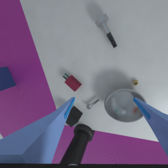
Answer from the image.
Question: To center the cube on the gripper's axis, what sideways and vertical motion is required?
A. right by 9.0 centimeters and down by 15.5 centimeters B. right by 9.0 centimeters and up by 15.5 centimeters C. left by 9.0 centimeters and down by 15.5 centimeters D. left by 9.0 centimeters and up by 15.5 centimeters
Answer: C

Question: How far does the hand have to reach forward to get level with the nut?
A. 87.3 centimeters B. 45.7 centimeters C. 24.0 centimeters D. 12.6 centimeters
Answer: D

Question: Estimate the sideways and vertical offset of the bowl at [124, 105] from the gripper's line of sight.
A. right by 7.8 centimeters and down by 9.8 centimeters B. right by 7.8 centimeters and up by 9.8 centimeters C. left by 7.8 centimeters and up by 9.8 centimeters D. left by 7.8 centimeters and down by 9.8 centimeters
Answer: A

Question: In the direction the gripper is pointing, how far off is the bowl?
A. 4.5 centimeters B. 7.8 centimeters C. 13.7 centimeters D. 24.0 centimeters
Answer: C

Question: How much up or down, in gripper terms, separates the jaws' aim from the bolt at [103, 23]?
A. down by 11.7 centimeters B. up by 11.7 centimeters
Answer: B

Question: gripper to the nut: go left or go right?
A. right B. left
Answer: A

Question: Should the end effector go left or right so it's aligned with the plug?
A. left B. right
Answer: A

